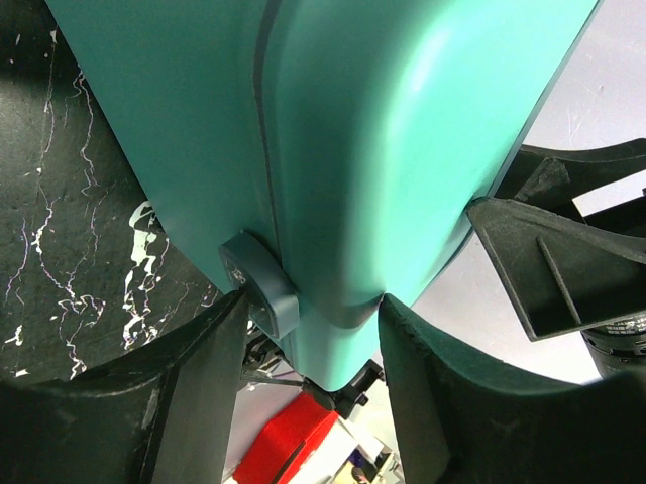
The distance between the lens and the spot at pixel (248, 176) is twelve centimetres.
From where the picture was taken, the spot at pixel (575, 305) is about nineteen centimetres away.
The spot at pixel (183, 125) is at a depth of thirteen centimetres.
